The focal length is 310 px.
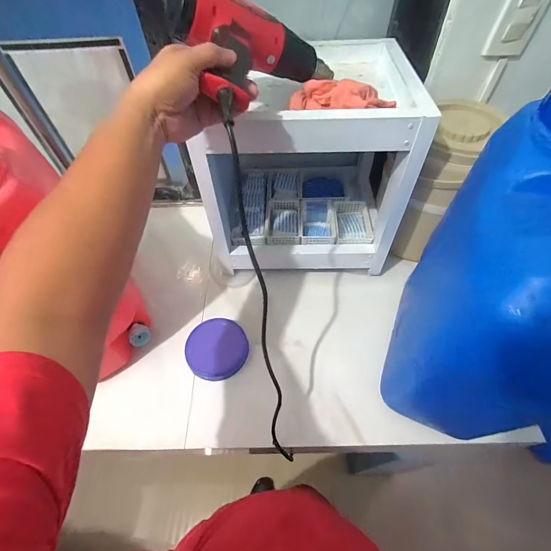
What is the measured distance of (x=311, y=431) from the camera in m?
0.521

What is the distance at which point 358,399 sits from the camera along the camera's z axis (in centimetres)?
55.2

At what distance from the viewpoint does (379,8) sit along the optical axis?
568 millimetres

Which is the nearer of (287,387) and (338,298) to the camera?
(287,387)

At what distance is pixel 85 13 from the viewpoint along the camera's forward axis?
1.960ft

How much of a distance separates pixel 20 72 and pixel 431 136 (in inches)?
30.04

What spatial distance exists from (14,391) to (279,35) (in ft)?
1.654

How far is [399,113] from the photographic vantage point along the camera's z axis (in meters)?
0.417

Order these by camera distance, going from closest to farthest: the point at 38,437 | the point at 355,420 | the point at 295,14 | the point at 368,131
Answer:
the point at 38,437, the point at 368,131, the point at 355,420, the point at 295,14

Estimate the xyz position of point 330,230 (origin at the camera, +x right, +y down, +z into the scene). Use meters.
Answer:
(0.126, -0.102, 0.700)

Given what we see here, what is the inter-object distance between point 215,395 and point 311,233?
1.306 ft

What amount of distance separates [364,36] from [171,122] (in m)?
0.498

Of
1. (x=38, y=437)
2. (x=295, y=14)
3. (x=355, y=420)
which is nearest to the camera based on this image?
(x=38, y=437)

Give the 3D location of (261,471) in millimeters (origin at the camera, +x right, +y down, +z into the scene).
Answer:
(-54, 782, 1219)

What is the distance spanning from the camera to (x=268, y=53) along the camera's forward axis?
1.437 feet

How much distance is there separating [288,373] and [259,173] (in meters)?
0.499

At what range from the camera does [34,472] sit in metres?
0.178

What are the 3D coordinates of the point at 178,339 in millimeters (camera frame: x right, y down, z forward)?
(-198, 130, 625)

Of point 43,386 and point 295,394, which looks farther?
point 295,394

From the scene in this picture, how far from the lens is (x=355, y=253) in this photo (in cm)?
63.6

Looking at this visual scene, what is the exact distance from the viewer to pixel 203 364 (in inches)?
22.35

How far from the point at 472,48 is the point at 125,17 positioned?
0.694 metres
